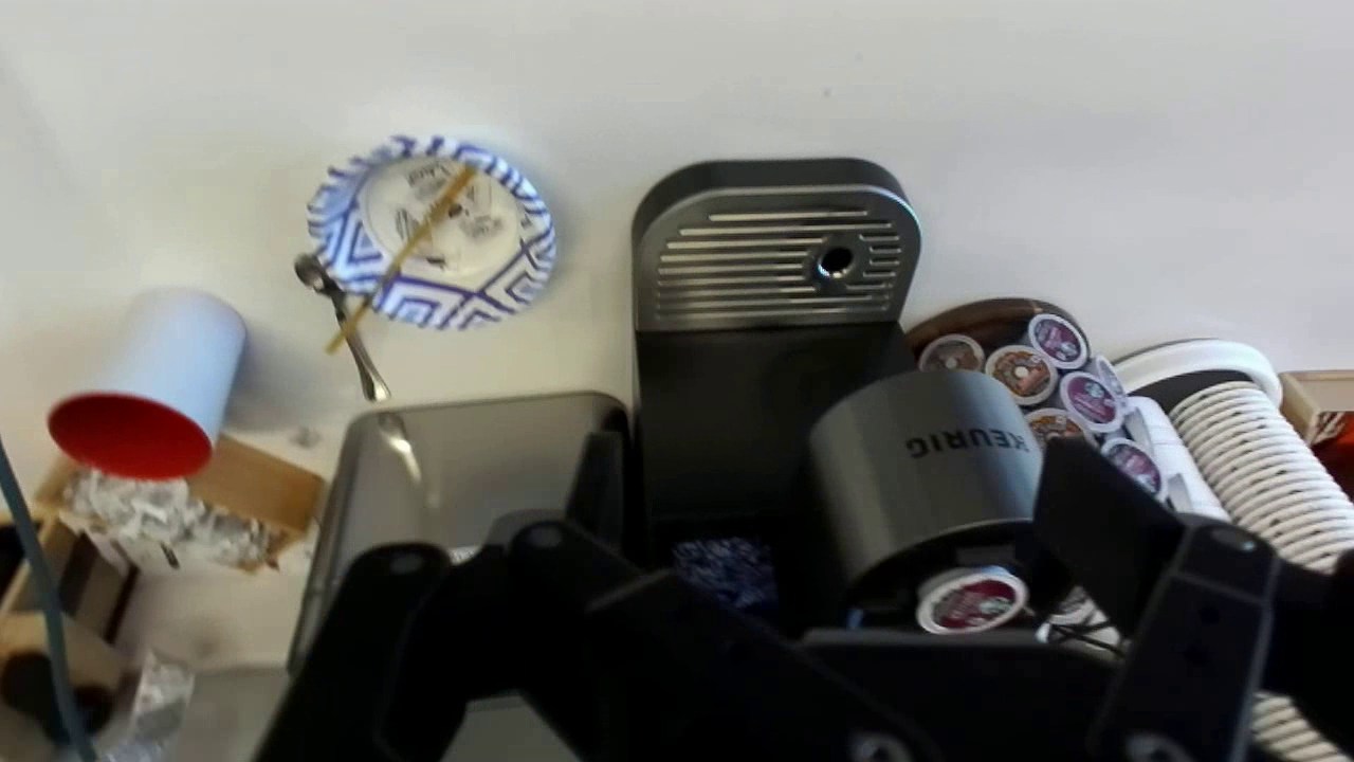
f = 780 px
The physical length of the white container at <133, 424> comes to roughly 132 millimeters.
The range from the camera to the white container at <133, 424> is 515 millimeters.
